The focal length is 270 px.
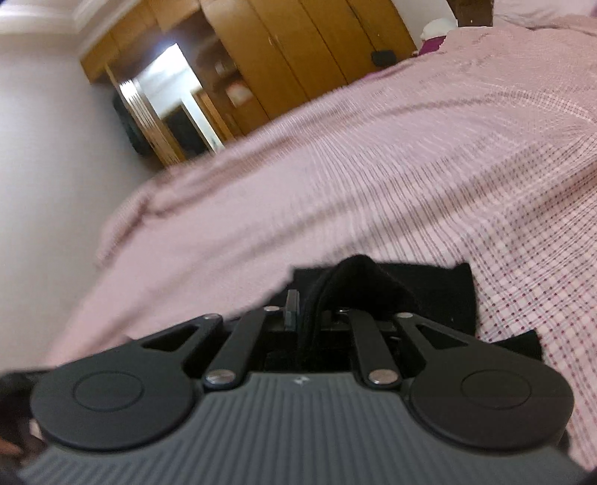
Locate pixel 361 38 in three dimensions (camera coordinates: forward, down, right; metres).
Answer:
(2.141, -1.837, 0.558)

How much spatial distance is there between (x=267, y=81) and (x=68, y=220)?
2.12 metres

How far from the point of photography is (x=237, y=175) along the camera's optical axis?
78.5 cm

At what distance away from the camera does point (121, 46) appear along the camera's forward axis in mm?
1980

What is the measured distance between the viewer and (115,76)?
82.83 inches

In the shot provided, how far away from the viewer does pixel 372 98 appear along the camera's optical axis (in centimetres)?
74.0

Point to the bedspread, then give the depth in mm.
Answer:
(410,168), 297 mm

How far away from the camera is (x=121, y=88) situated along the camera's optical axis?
2162 millimetres

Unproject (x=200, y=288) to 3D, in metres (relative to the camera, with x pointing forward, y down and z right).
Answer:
(0.333, 0.074, -0.131)

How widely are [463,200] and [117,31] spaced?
3.45 meters

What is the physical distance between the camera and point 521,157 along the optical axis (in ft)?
0.64

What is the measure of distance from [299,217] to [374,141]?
21.8 cm

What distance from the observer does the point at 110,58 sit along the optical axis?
2025mm

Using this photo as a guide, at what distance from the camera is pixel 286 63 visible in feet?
7.41

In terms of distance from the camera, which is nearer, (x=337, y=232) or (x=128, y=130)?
(x=337, y=232)

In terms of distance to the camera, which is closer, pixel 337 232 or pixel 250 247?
pixel 337 232

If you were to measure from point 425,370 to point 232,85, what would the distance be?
117.43 inches

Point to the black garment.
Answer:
(428, 294)

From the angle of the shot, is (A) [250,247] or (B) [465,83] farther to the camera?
(B) [465,83]
